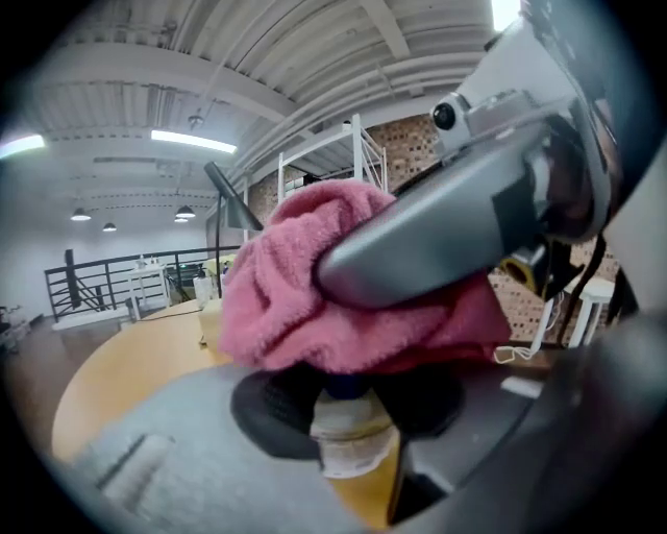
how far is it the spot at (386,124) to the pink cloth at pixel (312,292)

7.0 feet

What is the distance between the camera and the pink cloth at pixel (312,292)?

0.2 feet

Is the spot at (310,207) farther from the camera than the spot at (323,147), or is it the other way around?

the spot at (323,147)

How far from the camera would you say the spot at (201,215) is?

12.8 feet

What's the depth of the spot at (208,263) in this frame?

6.7 feet

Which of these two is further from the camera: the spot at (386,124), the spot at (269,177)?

the spot at (269,177)

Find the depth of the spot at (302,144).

6.9 feet

